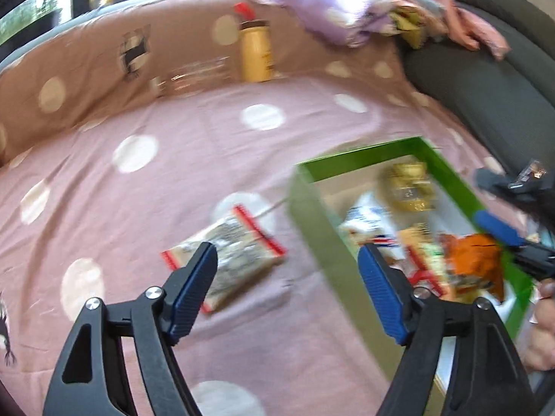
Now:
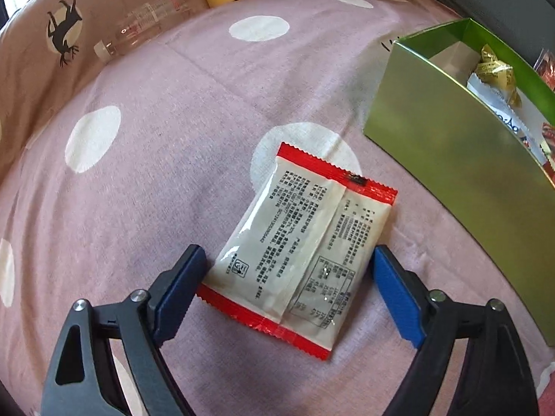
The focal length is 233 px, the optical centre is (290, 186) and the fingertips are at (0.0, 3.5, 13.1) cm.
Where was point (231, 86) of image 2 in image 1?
[224, 158]
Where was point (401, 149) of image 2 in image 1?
[308, 225]
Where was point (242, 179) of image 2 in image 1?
[208, 213]
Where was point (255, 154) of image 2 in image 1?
[220, 203]
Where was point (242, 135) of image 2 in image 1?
[217, 191]
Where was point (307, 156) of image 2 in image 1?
[246, 214]
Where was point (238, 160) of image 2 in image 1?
[210, 203]
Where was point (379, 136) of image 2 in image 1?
[296, 214]
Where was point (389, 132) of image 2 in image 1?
[302, 214]
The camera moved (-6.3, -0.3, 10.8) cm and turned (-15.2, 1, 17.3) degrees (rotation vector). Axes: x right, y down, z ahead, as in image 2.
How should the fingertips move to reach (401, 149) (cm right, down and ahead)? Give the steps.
Match in image 1: (308, 225)
Lens distortion: too large to triangulate
Depth by eye ≈ 13.6 cm
Right of the camera ≈ 7.1 cm
Down from the camera ≈ -2.3 cm
From the fingertips = (right, down, depth) − fingertips = (7.1, -2.3, 13.6) − (0.0, 3.5, 13.1) = (7.1, -5.8, 0.5) cm
Would the fingertips close on that exact spot? no
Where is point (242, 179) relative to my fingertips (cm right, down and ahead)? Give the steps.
Match in image 1: (208, 213)
Lens distortion: too large to triangulate
Depth by eye ≈ 13.6 cm
Right of the camera = (x − centre x) × depth ÷ focal length = (242 − 290) × 13.6 ÷ 233 = -2.8 cm
Down from the camera = (y − centre y) × depth ÷ focal length = (179 − 186) × 13.6 ÷ 233 = -0.4 cm
From the fingertips = (right, down, depth) − fingertips = (-2.8, -0.4, 13.6) − (0.0, 3.5, 13.1) = (-2.8, -3.9, 0.5) cm
Would the fingertips close on that exact spot? no
